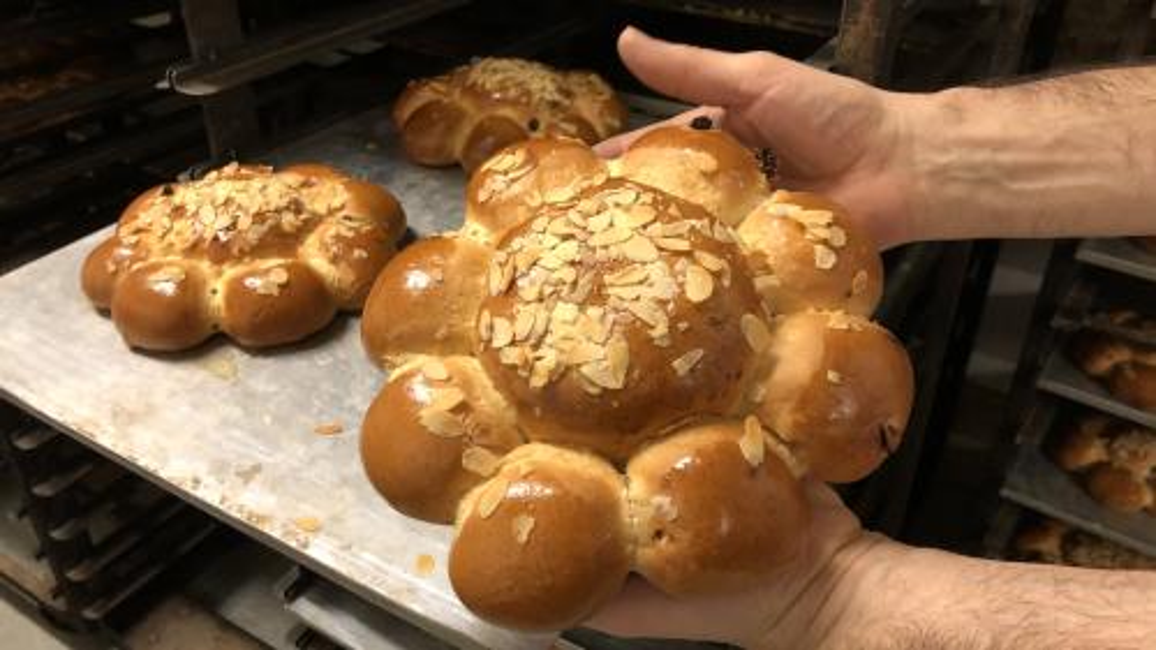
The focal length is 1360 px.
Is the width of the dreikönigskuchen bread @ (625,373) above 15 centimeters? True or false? True.
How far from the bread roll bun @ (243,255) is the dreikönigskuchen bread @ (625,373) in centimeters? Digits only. 41.6
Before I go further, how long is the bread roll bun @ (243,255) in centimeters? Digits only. 24.5
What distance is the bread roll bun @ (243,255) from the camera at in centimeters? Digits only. 101.7
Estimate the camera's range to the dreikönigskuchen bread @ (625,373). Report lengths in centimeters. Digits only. 71.3
